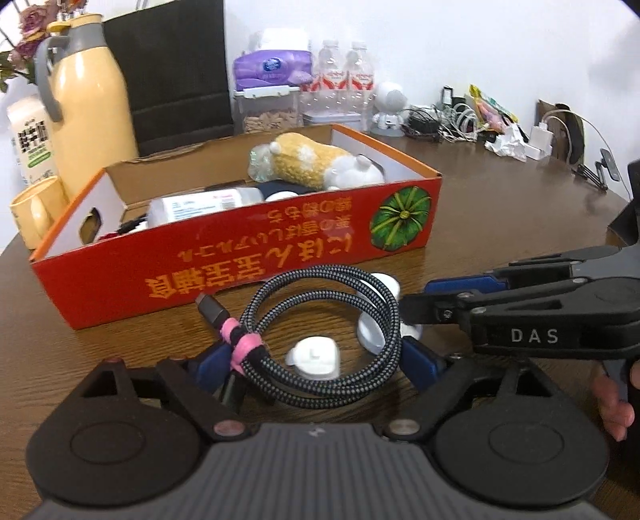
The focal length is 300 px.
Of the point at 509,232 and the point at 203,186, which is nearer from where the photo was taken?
the point at 509,232

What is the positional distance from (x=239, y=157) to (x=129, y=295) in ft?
0.825

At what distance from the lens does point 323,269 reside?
0.180 meters

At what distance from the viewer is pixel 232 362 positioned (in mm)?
133

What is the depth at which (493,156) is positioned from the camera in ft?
1.828

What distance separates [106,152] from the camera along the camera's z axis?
31.9cm

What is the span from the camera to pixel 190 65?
1.276 feet

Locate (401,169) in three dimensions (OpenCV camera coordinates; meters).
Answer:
(0.080, -0.094, 0.268)

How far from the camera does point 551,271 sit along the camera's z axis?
0.459 feet

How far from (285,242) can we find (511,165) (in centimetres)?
57.5

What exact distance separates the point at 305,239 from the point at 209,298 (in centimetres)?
8.0

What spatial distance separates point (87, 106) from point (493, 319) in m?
0.472

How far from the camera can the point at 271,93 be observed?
17.18 inches

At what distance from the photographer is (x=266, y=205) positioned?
18.0cm

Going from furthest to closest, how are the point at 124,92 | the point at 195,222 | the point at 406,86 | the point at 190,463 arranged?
the point at 406,86
the point at 124,92
the point at 195,222
the point at 190,463

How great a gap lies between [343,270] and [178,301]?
12.1cm

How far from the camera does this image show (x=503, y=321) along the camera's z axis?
0.325 ft

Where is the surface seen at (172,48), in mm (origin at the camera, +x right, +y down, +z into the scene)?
(-247, -372, 360)

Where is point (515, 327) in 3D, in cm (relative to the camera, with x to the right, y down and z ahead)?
(7.7, 2.3, 9.6)

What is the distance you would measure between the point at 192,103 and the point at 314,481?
0.549 meters

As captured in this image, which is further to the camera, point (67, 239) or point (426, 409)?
point (67, 239)

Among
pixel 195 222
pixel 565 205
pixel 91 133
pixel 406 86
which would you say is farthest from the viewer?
pixel 406 86

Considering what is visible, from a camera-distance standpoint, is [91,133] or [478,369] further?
[91,133]
